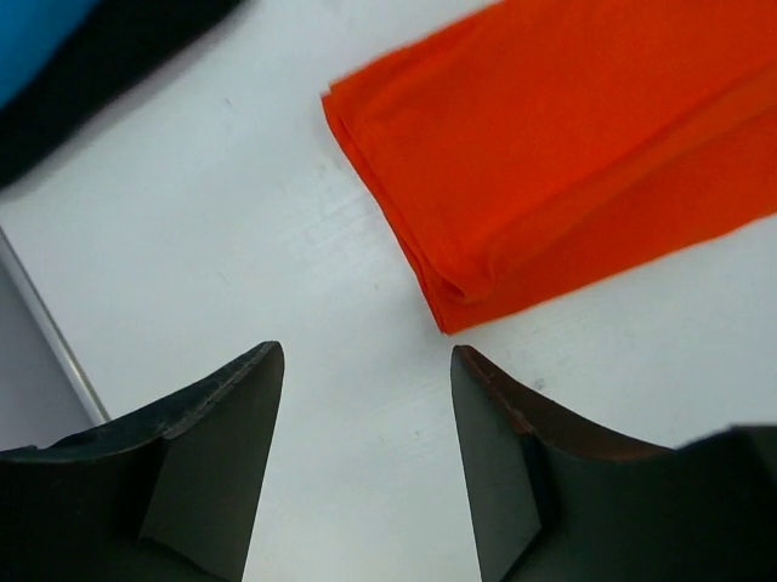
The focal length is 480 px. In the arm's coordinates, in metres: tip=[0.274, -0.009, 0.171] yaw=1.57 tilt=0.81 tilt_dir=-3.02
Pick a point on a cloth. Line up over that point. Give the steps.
Cloth: at (540, 148)
Where the gripper would land: (407, 305)
Offset right in the picture ~ 0.078 m
Offset up in the picture ~ 0.095 m
Picture right, in the arm's axes = (cos(yaw), sin(yaw)) = (cos(1.57), sin(1.57)) = (0.001, 1.000)
Picture up, in the arm's axes = (-sin(yaw), cos(yaw)) = (-1.000, 0.001)
Move = offset right * picture right + offset up * picture up = 0.078 * (0.001, 1.000) + 0.095 * (-1.000, 0.001) = (-0.095, 0.078) m
Target = tip + move = (0.274, -0.009) + (-0.095, 0.078) = (0.179, 0.069) m
Distance to move = sqrt((-0.095)**2 + 0.078**2) = 0.123 m
Lined up before the move (within 0.02 m)? 0.123 >= 0.02, so no
